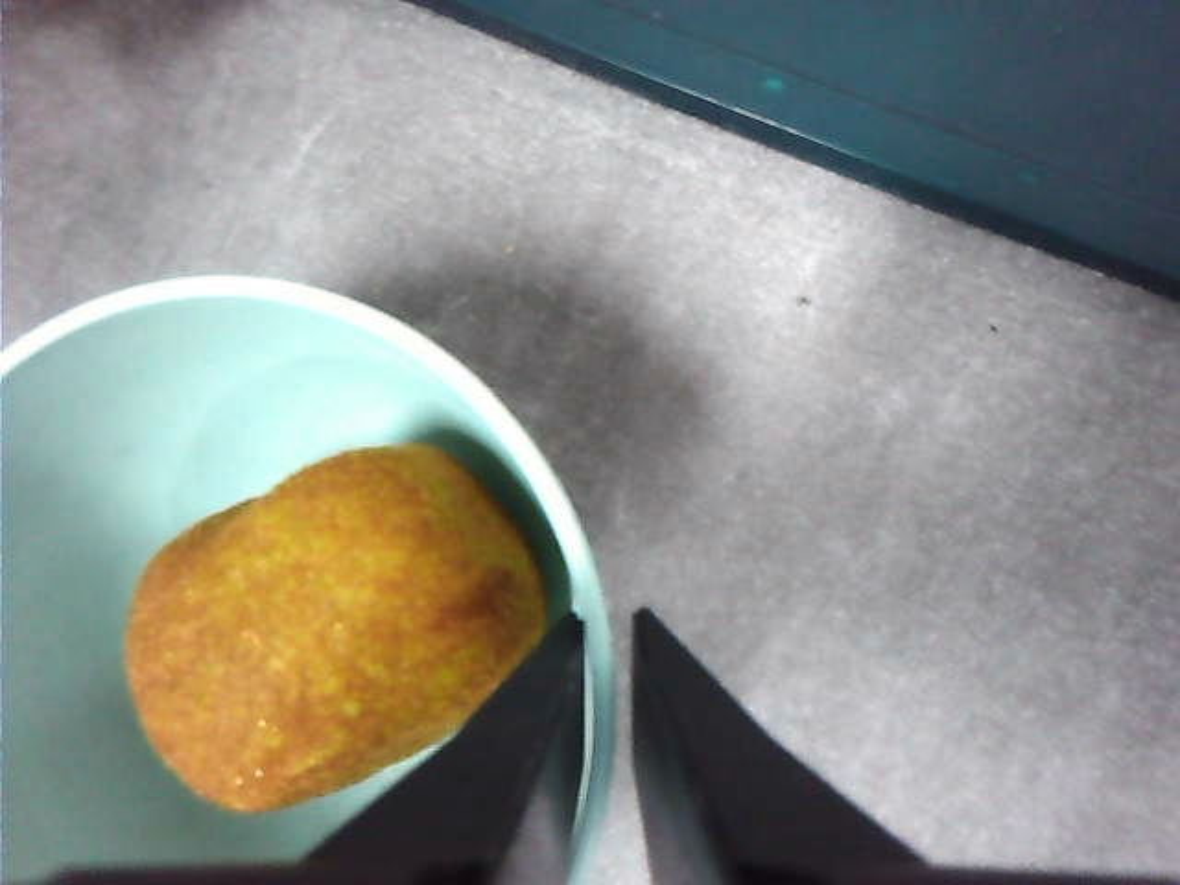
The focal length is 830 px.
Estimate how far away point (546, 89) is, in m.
0.17
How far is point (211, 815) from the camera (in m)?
0.15
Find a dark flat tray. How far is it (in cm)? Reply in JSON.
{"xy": [922, 76], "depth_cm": 15.5}
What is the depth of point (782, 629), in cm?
15.8
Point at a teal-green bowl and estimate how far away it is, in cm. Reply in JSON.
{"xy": [111, 424], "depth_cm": 14.0}
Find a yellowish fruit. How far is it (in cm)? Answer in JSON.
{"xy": [334, 618], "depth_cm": 12.3}
